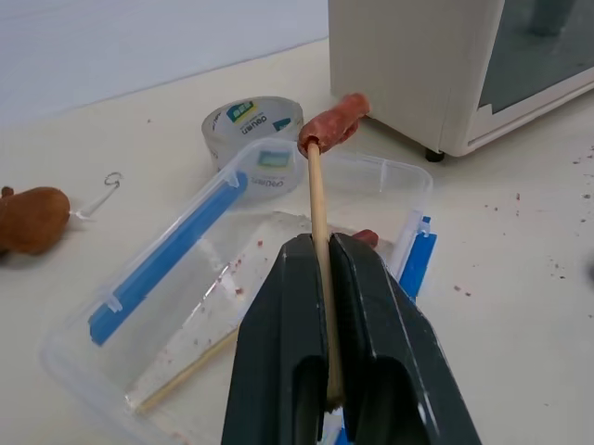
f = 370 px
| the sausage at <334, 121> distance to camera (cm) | 13.8 |
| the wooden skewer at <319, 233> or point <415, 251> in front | wooden skewer at <319, 233> |
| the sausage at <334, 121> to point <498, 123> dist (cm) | 23.8 |
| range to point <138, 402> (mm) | 207 |
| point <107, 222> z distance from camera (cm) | 34.1 |
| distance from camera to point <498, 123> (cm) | 30.8 |
